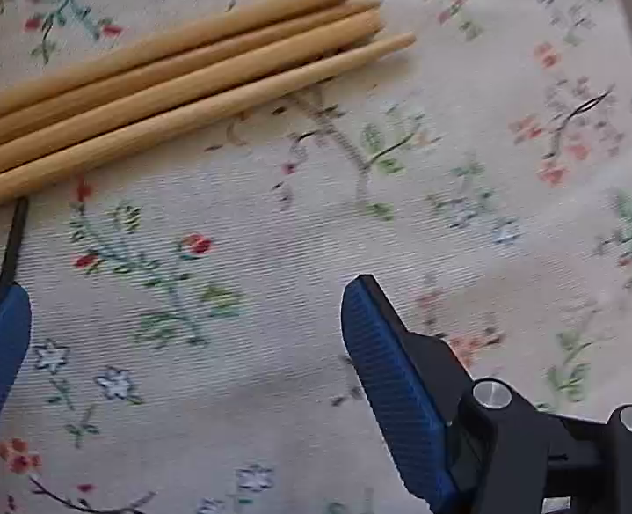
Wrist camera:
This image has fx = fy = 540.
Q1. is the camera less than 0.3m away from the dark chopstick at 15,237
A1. yes

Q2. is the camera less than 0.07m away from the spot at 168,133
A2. no

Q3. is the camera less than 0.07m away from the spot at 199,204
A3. no

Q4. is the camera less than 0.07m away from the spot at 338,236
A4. no

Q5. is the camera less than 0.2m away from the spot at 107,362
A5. yes

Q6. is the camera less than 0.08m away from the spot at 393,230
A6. no

